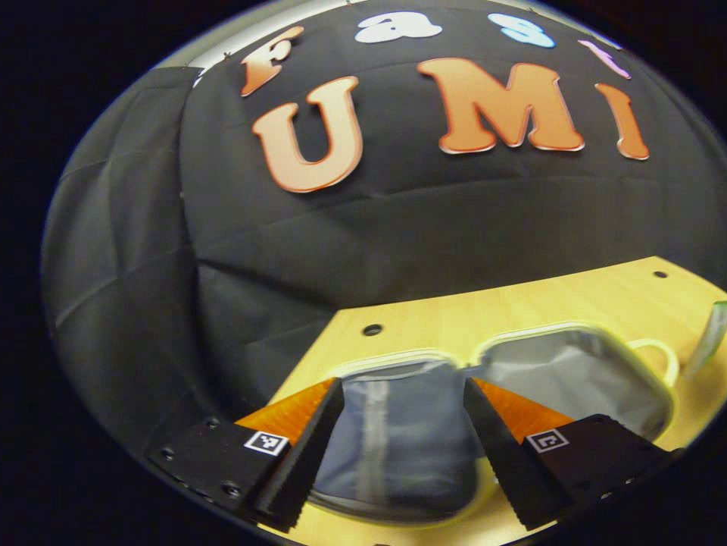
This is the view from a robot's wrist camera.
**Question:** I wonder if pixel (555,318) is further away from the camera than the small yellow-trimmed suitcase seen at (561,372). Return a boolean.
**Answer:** true

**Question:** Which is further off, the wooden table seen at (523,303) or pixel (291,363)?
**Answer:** pixel (291,363)

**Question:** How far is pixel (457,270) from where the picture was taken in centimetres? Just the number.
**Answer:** 58.2

